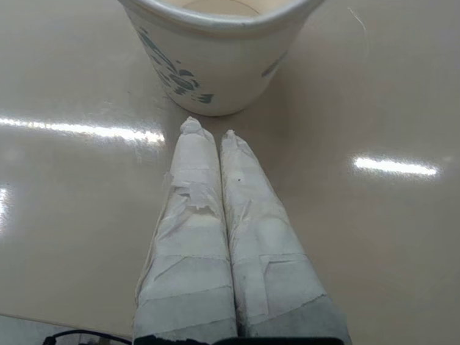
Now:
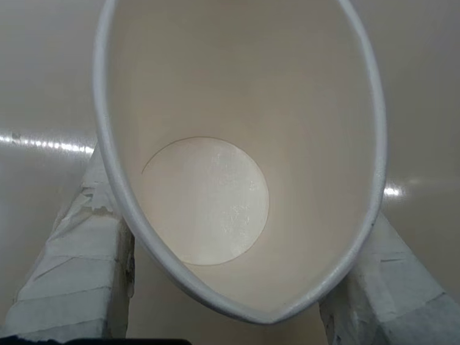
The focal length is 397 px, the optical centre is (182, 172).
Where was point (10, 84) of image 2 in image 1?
[20, 61]
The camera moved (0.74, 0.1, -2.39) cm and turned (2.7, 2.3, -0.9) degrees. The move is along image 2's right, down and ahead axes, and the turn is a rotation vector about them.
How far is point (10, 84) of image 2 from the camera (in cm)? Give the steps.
Same point in image 1: (20, 61)
Lens distortion: small
Corrected for the turn = (20, 61) rotated by (-2.7, -2.3, 0.9) degrees = (5, 77)
Parallax in y = 77 - 84 = -7 px, too small to triangulate
Depth ~ 26.5 cm
